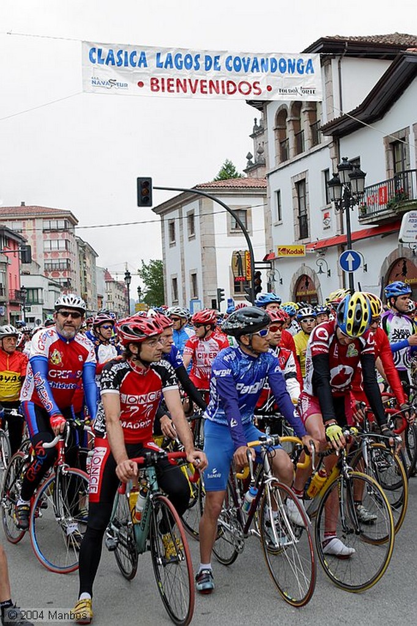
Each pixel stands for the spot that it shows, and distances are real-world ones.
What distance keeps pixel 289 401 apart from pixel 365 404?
152cm

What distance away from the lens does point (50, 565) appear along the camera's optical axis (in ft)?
19.1

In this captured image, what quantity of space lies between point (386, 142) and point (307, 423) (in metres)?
21.7

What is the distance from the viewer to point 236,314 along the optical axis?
529cm

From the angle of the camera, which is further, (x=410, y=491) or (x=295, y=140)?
(x=295, y=140)

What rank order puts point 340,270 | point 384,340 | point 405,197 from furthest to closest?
1. point 340,270
2. point 405,197
3. point 384,340

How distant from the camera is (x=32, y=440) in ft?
20.5

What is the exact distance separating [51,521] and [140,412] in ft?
7.04

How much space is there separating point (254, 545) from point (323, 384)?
5.81 ft

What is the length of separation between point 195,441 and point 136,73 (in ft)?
25.6

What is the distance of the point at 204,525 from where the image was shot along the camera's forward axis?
5262mm

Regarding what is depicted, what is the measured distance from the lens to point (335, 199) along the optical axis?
18719mm

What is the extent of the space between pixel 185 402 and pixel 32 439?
4.06m

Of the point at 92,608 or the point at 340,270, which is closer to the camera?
the point at 92,608

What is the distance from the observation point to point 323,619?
4.53 m

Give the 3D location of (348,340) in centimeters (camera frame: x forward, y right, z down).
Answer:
(563, 107, 21)

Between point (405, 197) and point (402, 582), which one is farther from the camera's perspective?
point (405, 197)

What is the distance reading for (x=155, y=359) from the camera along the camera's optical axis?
194 inches

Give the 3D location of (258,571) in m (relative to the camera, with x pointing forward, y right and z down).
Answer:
(5.59, 0.38, 1.96)

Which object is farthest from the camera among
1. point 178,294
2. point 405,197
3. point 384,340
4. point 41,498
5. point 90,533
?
point 178,294

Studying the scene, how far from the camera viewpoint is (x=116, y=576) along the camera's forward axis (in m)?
5.62

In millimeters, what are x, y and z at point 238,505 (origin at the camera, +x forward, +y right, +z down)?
(5445, 219, 1423)

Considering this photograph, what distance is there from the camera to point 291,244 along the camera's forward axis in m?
33.3
